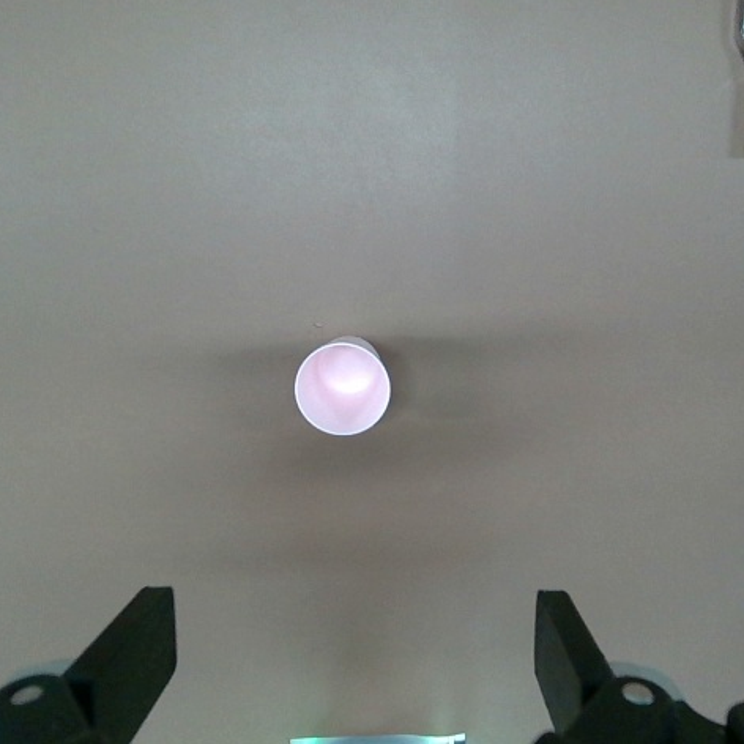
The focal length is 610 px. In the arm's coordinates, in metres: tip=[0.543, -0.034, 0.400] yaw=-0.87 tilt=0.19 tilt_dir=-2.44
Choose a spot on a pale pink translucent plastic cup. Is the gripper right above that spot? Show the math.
Pale pink translucent plastic cup: at (341, 382)
Where the gripper would land: (384, 317)
Error right in the image ~ -0.041 m
Error up in the image ~ -0.055 m
Image right, in the arm's axes = (cos(yaw), sin(yaw)) = (cos(-0.87), sin(-0.87)) = (0.645, -0.764)
Image up, in the arm's axes = (-sin(yaw), cos(yaw)) = (0.764, 0.645)
Move = error right * image right + error up * image up = -0.041 * (0.645, -0.764) + (-0.055) * (0.764, 0.645) = (-0.068, -0.004) m
New position = tip + move = (0.543, -0.034) + (-0.068, -0.004) = (0.475, -0.038) m
Length of the move = sqrt((-0.068)**2 + (-0.004)**2) = 0.068 m
Lined up (within 0.02 m)? 0.068 >= 0.02, so no
